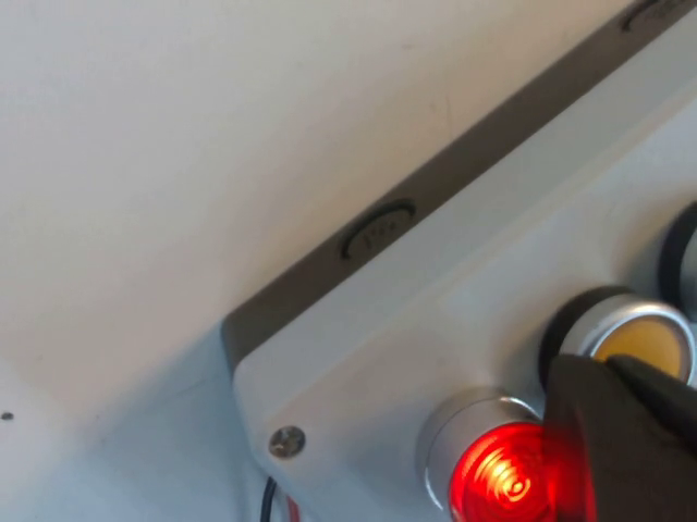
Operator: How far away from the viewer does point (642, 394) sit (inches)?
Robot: 3.9 in
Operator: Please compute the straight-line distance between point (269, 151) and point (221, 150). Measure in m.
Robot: 0.012 m
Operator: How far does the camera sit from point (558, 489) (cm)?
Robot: 10.7 cm
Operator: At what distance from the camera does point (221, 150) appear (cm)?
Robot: 16.4 cm
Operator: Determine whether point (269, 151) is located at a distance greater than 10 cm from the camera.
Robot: yes
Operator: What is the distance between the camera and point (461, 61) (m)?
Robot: 0.173 m
